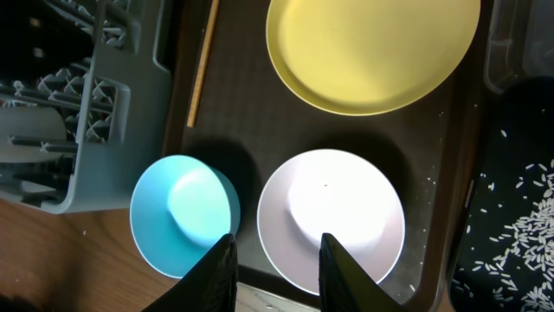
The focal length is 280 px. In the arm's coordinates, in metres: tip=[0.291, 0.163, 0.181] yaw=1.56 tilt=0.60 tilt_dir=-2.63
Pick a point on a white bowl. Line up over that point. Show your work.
White bowl: at (330, 194)
Spot straight below the gripper: (337, 207)
Gap right in the image ≈ -0.007 m
Gap up in the image ≈ 0.012 m
Image right, in the arm's axes = (cos(yaw), sin(yaw)) = (cos(1.56), sin(1.56)) = (0.011, 1.000)
Image up, in the arm's axes = (-sin(yaw), cos(yaw)) = (-1.000, 0.011)
Move = gap right · image right + gap up · image up = -0.007 · (0.011, 1.000) + 0.012 · (-1.000, 0.011) = (-0.012, -0.007) m
Goal = tip + move = (0.291, 0.163) + (-0.012, -0.007) = (0.279, 0.156) m
Distance to move = √((-0.012)² + (-0.007)²) = 0.014 m
Already lined up (within 0.02 m)? 0.014 < 0.02, so yes
